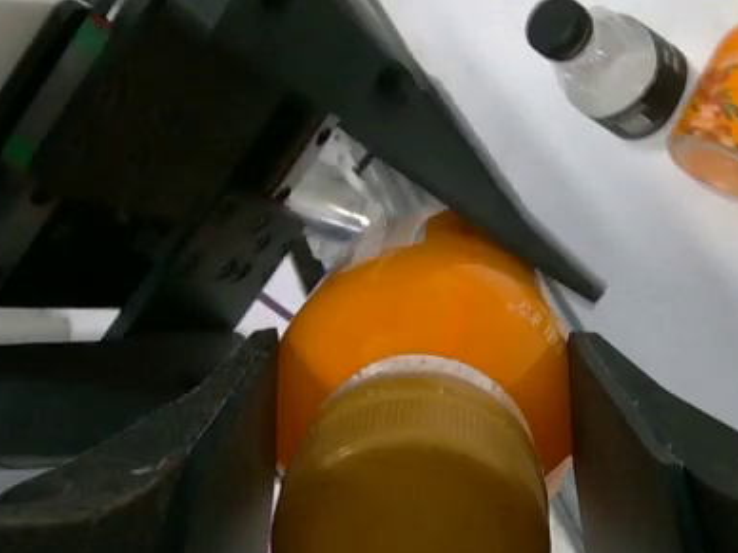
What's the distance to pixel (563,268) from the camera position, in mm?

roughly 168 millimetres

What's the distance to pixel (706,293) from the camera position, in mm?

roughly 418 millimetres

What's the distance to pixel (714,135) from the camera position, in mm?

roughly 357 millimetres

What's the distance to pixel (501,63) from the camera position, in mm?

roughly 569 millimetres

